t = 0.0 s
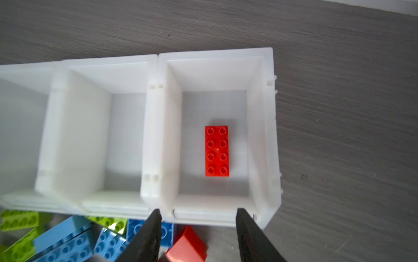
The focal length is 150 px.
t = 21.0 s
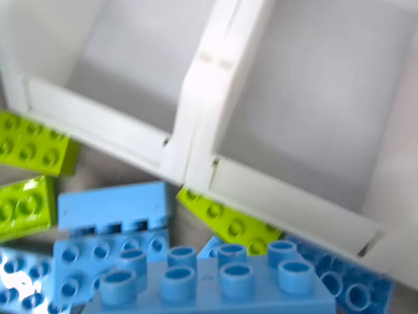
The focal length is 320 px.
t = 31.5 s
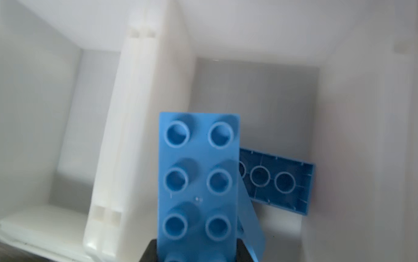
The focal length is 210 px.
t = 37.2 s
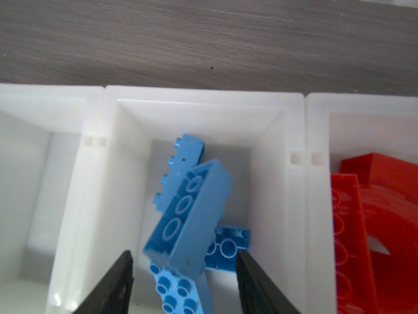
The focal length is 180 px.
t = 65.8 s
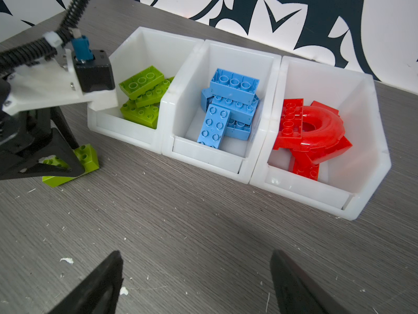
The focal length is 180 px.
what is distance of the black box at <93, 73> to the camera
15.5 cm
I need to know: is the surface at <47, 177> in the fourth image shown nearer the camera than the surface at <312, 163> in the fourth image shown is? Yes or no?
no
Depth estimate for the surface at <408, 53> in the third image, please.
8.7 cm
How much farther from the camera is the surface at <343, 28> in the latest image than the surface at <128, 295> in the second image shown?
30.2 cm
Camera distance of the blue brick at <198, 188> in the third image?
8.0 cm
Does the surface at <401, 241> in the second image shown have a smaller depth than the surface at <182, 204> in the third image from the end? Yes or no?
no
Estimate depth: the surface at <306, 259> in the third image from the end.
13.8 cm
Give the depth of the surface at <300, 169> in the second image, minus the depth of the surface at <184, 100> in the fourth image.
11.1 cm
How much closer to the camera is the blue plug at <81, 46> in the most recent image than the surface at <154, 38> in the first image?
11.0 cm
